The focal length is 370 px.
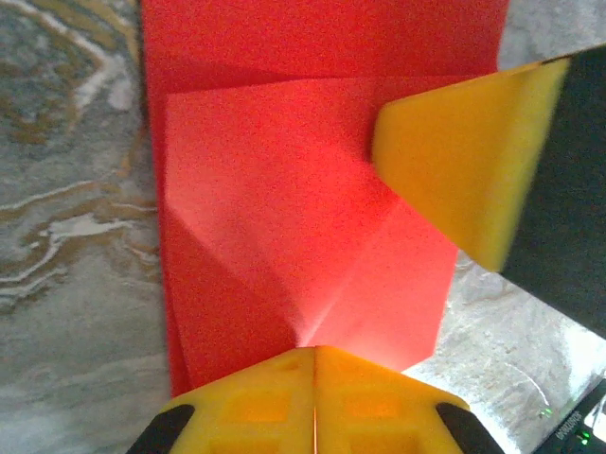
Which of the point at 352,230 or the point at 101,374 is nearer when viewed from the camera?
the point at 101,374

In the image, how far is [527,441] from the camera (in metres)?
0.279

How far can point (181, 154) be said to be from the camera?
0.209 feet

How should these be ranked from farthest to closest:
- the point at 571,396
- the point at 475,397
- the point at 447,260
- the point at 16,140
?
the point at 571,396
the point at 475,397
the point at 447,260
the point at 16,140

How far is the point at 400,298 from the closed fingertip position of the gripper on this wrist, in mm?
35

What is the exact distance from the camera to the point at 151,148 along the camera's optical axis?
0.062 metres

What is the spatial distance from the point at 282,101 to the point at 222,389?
56 millimetres

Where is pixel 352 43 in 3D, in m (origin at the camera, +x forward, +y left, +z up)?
(0.078, -0.009, 0.039)

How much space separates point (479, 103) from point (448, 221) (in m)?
0.022

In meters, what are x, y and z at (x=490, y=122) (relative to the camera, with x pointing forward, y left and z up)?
(0.060, -0.030, 0.017)

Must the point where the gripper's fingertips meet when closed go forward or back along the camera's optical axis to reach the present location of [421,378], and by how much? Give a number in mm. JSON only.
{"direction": "forward", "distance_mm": 52}

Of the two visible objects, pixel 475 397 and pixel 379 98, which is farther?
pixel 475 397

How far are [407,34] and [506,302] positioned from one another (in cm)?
13.4

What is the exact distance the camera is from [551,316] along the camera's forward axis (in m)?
0.217

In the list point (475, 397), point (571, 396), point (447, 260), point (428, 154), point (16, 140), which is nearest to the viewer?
point (16, 140)

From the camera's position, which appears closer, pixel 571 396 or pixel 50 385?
pixel 50 385

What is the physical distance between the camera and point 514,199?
0.198 feet

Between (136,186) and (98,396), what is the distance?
0.136 feet

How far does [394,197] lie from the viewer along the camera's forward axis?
0.097m

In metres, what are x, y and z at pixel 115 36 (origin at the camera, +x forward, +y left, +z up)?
(0.054, 0.028, 0.028)

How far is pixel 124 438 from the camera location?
0.076 meters

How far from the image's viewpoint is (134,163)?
61 mm

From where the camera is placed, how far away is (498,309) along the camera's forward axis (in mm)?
168

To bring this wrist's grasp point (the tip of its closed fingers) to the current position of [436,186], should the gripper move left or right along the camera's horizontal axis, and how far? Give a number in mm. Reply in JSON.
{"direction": "right", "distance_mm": 24}

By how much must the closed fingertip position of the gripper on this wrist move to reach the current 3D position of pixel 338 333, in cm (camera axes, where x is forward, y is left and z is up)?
(0.8, -0.7, 0.6)
